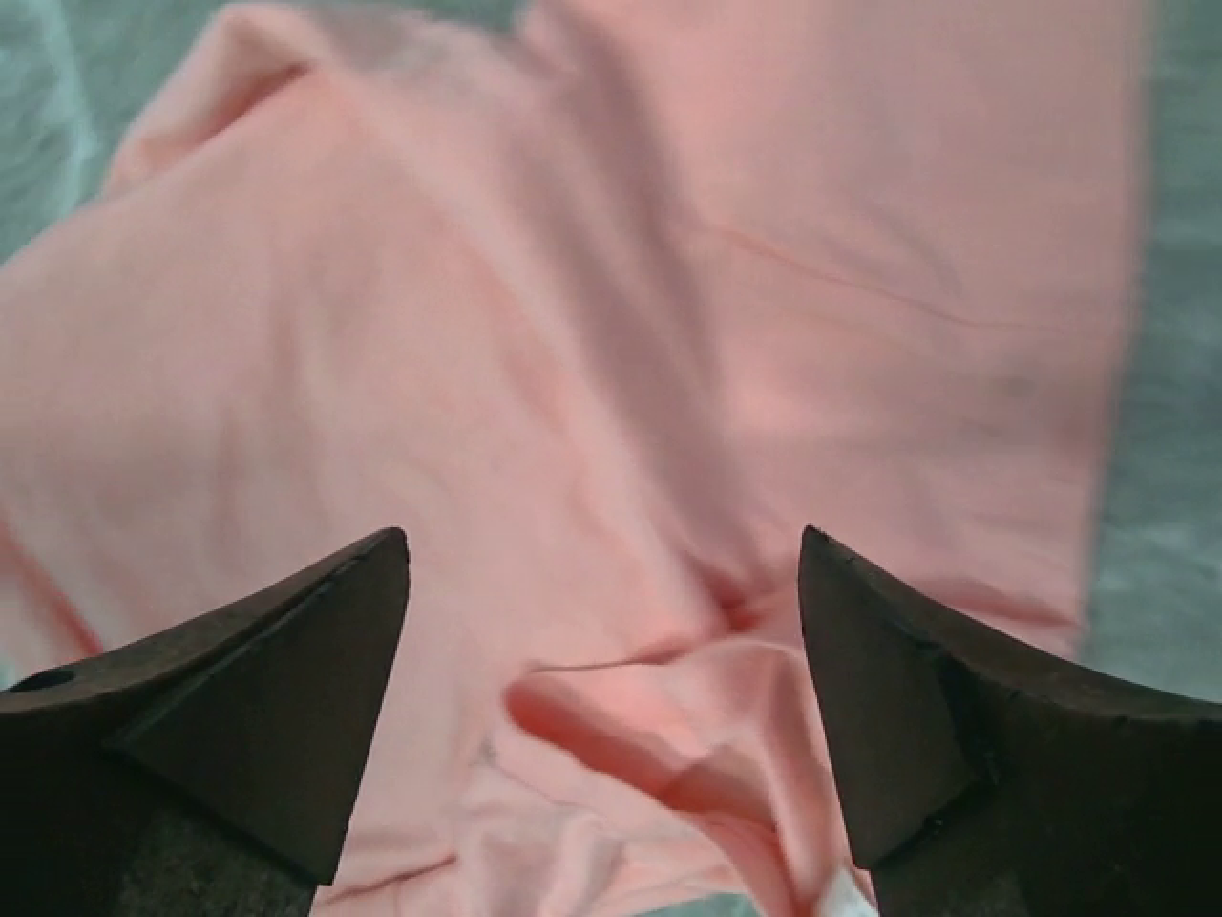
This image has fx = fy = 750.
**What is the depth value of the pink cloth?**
In this image, the depth of the pink cloth is roughly 23.5 centimetres.

